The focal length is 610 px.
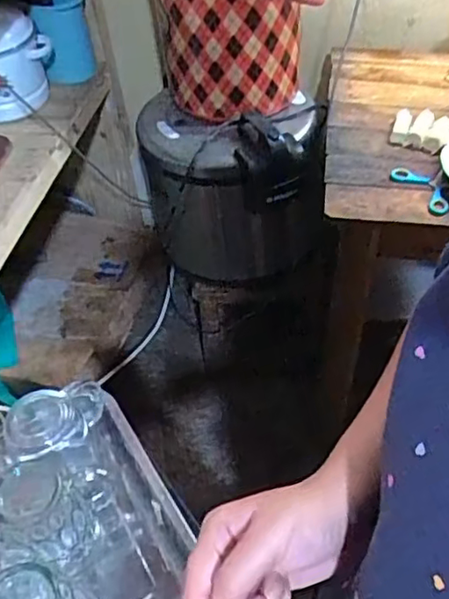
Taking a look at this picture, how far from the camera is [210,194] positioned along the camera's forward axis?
45.39 inches

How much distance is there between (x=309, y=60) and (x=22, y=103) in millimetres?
659

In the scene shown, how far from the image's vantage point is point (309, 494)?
35.6 cm

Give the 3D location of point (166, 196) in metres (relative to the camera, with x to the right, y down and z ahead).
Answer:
(-0.111, -0.200, 1.179)

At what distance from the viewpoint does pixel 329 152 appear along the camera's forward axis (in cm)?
103.2

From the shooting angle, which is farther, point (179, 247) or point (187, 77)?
point (179, 247)

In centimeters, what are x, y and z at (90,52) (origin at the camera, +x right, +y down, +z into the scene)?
(-29.0, -54.0, 132.9)

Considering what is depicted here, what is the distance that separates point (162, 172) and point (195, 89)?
17.2 cm

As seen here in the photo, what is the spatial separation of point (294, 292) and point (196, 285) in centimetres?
22.7

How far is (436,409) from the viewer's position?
0.285m

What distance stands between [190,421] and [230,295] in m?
0.365

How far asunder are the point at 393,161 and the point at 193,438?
84.4 centimetres

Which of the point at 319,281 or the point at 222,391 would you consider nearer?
the point at 319,281

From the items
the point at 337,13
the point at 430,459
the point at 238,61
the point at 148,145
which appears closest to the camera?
the point at 430,459

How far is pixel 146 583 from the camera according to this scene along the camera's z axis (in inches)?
24.48

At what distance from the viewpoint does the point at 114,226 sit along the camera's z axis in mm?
1660

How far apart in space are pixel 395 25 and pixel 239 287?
0.691 m

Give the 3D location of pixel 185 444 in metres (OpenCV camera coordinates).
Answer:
(-0.090, 0.348, 1.499)

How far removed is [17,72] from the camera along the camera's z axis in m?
1.160

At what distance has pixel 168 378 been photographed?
1.627m

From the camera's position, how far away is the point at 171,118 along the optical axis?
120.9 centimetres

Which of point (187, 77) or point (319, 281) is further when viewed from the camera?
point (319, 281)

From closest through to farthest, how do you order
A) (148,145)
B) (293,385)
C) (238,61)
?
(238,61) → (148,145) → (293,385)
